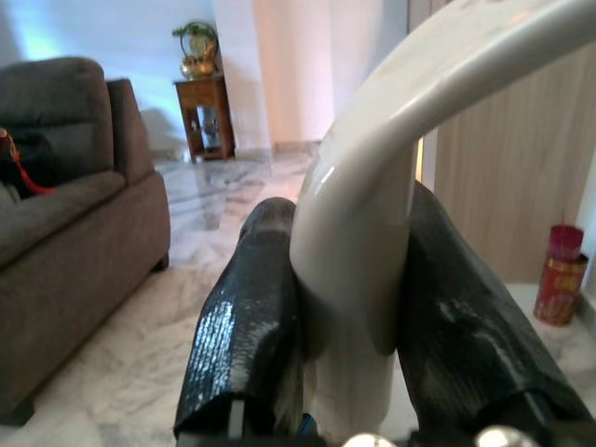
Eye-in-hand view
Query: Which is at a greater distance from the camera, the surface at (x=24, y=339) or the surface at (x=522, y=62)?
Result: the surface at (x=24, y=339)
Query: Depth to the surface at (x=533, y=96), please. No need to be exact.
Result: 107 cm
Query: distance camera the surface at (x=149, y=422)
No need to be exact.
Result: 100 cm
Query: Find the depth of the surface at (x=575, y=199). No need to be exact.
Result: 116 cm
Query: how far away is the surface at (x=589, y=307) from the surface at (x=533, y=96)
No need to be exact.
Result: 63 cm
